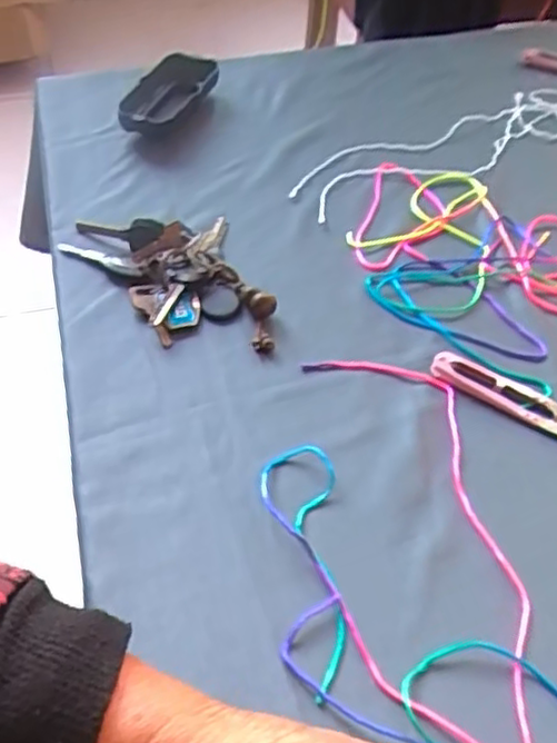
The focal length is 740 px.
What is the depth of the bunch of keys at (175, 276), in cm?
50.3
